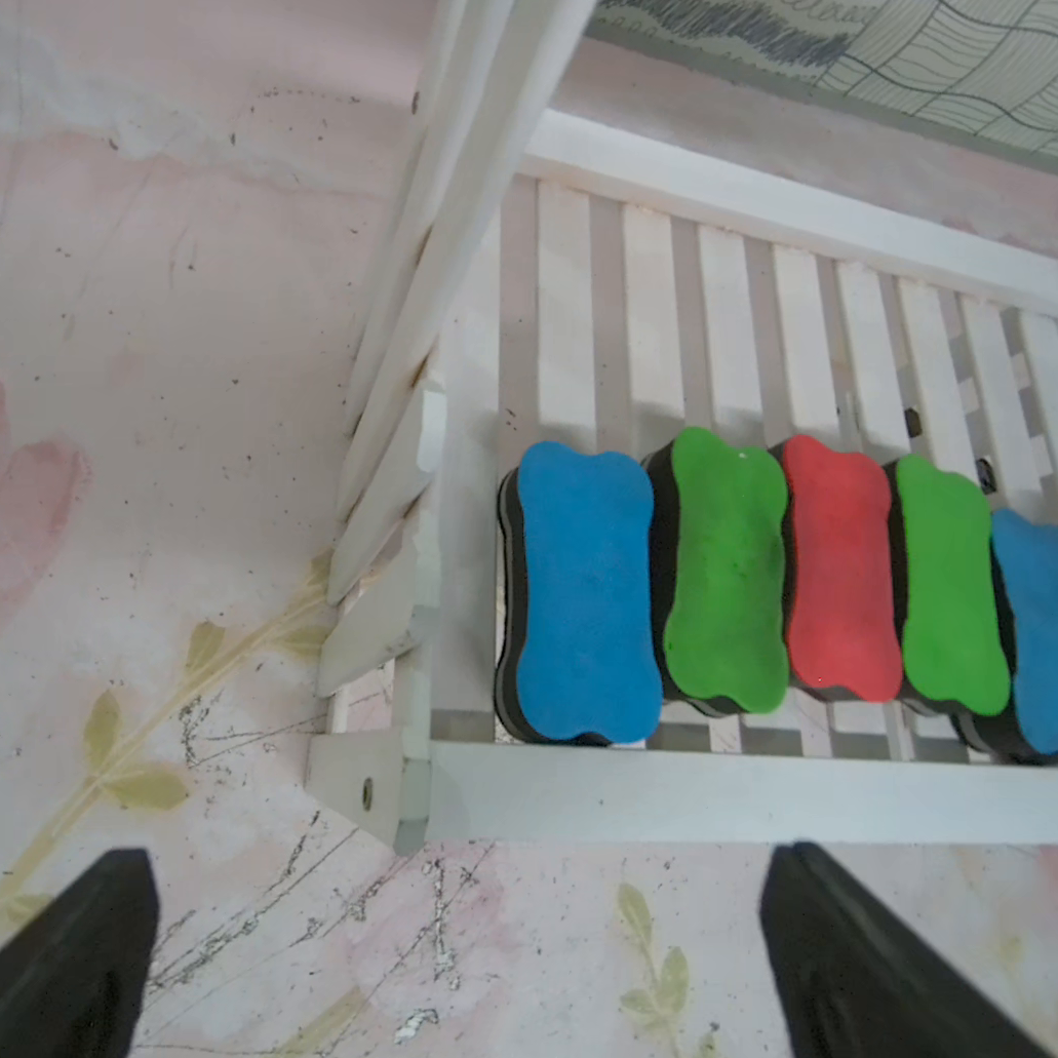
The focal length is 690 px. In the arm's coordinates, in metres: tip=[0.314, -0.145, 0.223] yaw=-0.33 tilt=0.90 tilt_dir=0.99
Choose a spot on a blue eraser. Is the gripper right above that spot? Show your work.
Blue eraser: at (582, 594)
Spot straight below the gripper: (312, 830)
Offset right in the image ≈ 0.047 m
Offset up in the image ≈ 0.054 m
Image right, in the arm's axes = (cos(yaw), sin(yaw)) = (cos(-0.33), sin(-0.33)) = (0.946, -0.324)
Image up, in the arm's axes = (-sin(yaw), cos(yaw)) = (0.324, 0.946)
Move = offset right * image right + offset up * image up = 0.047 * (0.946, -0.324) + 0.054 * (0.324, 0.946) = (0.062, 0.036) m
Target = tip + move = (0.314, -0.145) + (0.062, 0.036) = (0.376, -0.109) m
Distance to move = sqrt(0.062^2 + 0.036^2) = 0.072 m
Lined up (within 0.02 m)? 0.072 >= 0.02, so no
